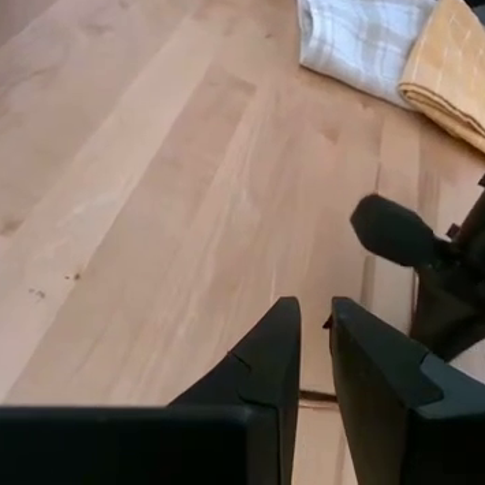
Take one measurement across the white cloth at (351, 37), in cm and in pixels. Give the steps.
Physical size: about 13.6 cm
Edge pixels: (299, 25), (408, 50)
Size in the image = sqrt((408 - 299)^2 + (50 - 25)^2) = 112 px
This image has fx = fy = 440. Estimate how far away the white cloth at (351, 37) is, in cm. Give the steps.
Depth = focal length * physical size / size in the image = 440 * 13.6 / 112 = 53.4 cm
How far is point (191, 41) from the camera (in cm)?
43.5
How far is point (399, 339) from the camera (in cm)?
8.0
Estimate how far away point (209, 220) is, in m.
0.334
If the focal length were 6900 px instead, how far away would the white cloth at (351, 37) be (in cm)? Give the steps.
Depth = focal length * physical size / size in the image = 6900 * 13.6 / 112 = 837.9 cm
